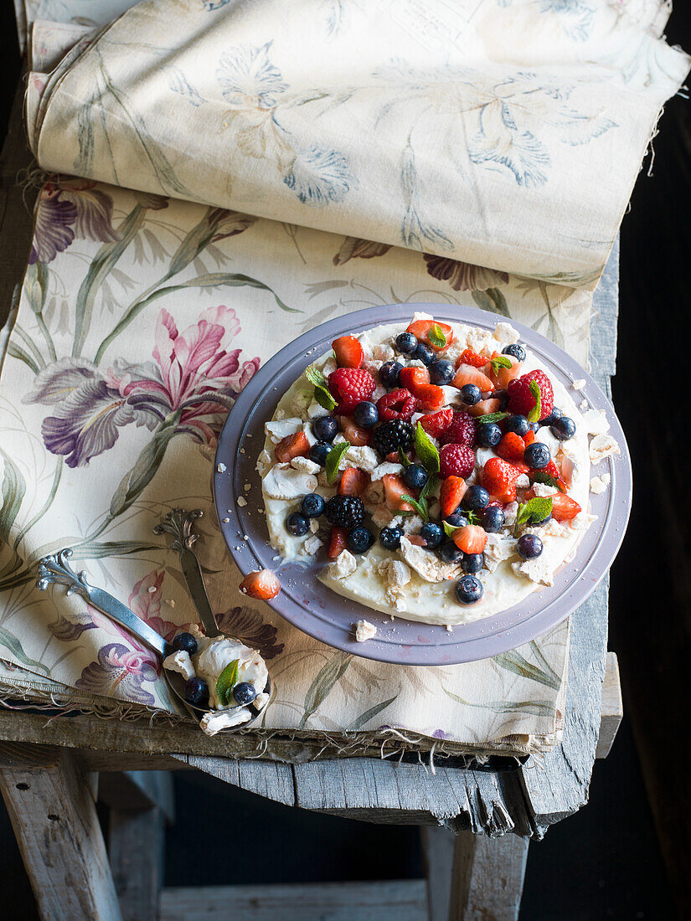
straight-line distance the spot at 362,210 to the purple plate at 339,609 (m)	0.303
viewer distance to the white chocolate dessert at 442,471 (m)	0.758
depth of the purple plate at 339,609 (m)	0.755
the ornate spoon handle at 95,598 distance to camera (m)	0.798
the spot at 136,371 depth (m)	0.896
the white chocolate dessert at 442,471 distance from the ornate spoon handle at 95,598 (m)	0.229
